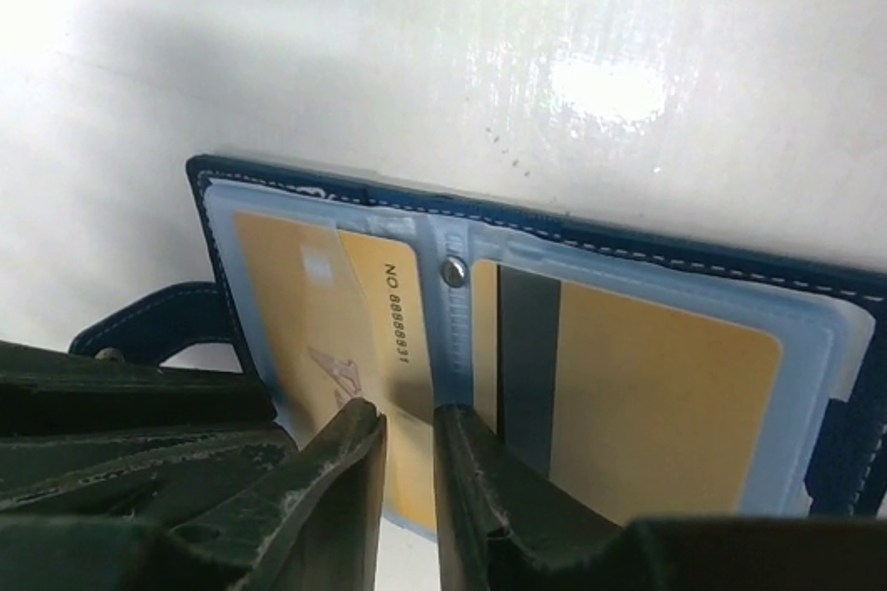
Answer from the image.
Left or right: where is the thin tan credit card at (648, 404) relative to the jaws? Going by the photo, right.
